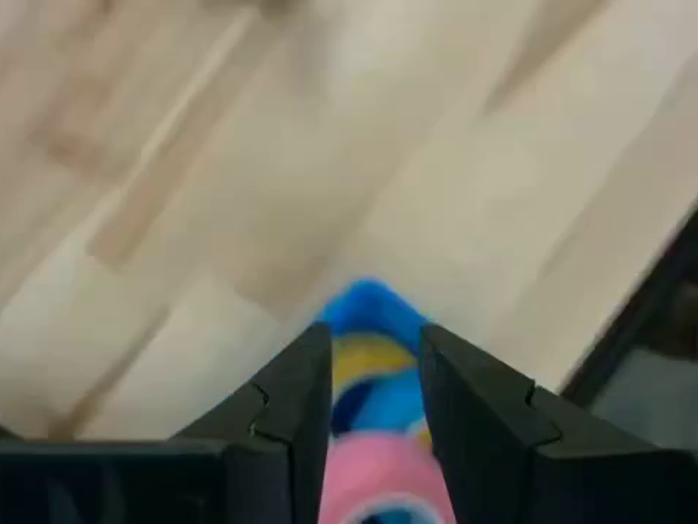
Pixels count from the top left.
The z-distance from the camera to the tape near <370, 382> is 20.0 cm.
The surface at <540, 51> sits 22.7 cm from the camera.
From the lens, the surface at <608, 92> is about 23.8 cm away.
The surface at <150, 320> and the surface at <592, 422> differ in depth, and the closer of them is the surface at <592, 422>.
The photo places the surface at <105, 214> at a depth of 19.7 cm.
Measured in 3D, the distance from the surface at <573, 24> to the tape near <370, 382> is 19.4 cm.
